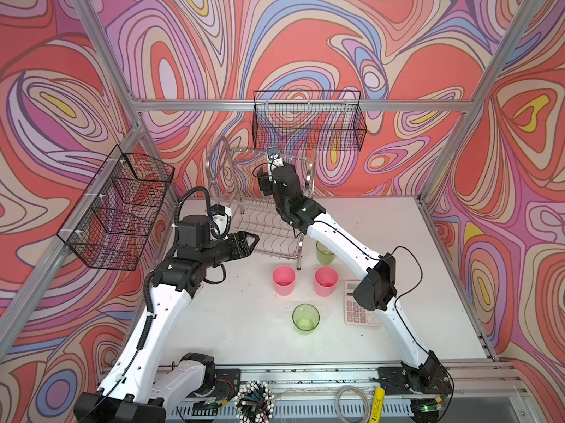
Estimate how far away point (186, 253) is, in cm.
54.3
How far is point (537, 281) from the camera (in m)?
0.696
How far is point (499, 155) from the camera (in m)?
0.825
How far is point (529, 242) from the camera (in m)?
0.717
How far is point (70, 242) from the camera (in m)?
0.619
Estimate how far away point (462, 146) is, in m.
1.019
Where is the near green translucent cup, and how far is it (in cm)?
(306, 316), 86.0 cm
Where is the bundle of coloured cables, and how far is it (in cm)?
(254, 396), 60.1 cm
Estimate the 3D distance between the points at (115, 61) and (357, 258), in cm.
93.6
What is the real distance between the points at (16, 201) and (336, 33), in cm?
92.6
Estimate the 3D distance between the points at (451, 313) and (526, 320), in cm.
20.0
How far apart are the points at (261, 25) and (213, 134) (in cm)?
41.5
